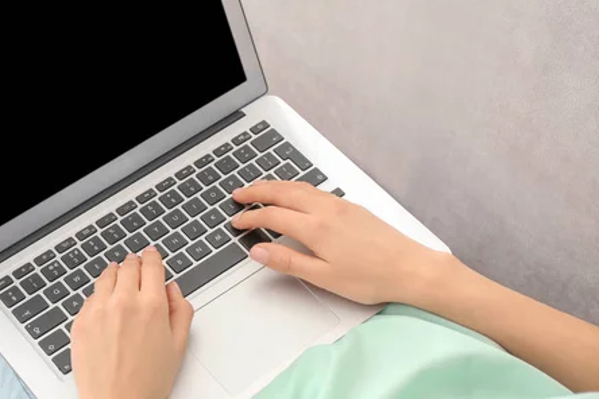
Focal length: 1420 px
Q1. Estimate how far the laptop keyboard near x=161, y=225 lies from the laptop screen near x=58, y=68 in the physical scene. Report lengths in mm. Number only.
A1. 156

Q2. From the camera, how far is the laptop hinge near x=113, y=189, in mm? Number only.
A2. 1212

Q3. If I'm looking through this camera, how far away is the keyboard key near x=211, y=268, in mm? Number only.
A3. 1165

